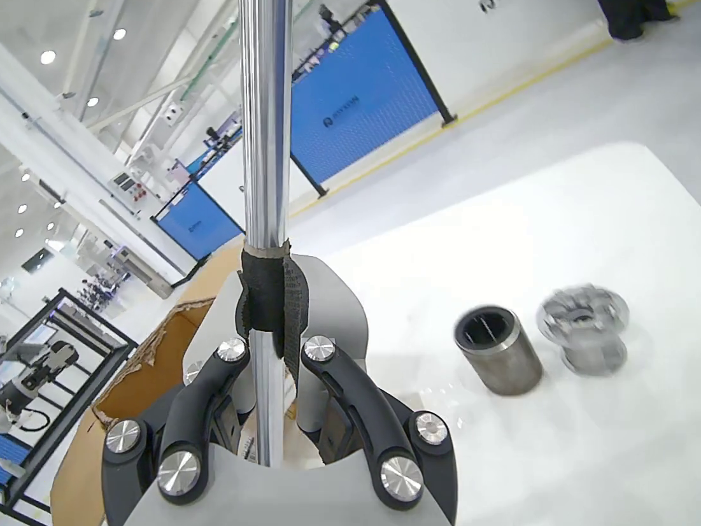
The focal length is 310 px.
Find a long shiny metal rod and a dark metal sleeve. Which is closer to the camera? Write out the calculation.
Long shiny metal rod: pixel (265, 99), depth ≈ 9.0 cm
Dark metal sleeve: pixel (498, 351), depth ≈ 22.9 cm
Comparison: 9.0 < 22.9
Answer: long shiny metal rod
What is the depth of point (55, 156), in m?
3.774
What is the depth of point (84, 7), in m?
3.384
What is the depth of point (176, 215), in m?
4.654
